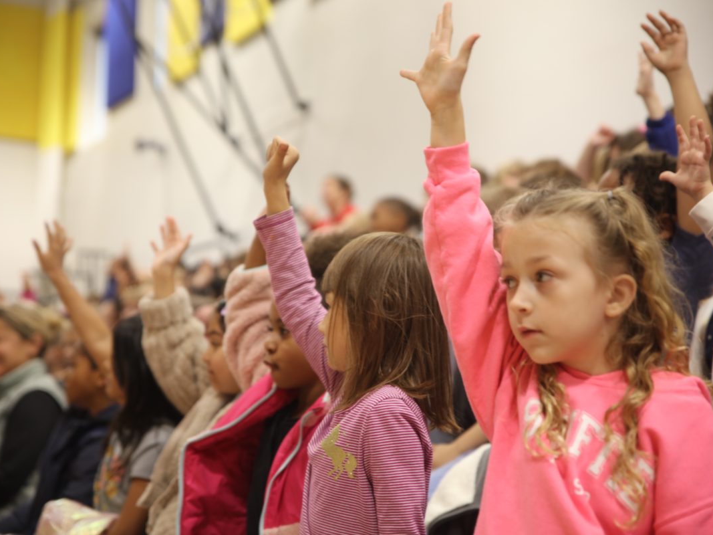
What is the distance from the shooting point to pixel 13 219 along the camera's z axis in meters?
12.8

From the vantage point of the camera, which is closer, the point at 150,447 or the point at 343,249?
the point at 343,249

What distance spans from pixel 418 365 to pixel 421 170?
3.72 metres

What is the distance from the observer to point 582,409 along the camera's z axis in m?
1.24

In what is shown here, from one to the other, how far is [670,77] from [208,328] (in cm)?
135

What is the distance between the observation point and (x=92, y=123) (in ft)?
39.4

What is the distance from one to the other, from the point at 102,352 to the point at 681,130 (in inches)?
82.4

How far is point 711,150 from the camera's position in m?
1.52

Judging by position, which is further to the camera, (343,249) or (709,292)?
(709,292)

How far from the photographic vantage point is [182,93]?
8949 millimetres

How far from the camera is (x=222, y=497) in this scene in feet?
6.64

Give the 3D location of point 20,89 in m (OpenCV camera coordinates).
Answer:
(-5.08, -2.68, 12.78)

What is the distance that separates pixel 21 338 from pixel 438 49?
2.97 meters

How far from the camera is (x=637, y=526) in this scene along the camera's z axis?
1.17 meters

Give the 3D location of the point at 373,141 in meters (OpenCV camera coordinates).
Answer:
(0.11, -0.86, 5.78)

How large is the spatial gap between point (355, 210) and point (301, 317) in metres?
3.54

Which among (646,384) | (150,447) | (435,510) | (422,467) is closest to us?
(646,384)

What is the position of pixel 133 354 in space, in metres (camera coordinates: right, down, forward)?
(-0.66, 0.26, 2.52)

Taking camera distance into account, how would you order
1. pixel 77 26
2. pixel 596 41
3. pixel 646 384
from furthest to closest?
pixel 77 26, pixel 596 41, pixel 646 384

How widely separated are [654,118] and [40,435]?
8.54 ft

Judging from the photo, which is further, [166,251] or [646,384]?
[166,251]

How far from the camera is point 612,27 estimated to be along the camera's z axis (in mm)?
3918

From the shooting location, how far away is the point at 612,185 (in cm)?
197
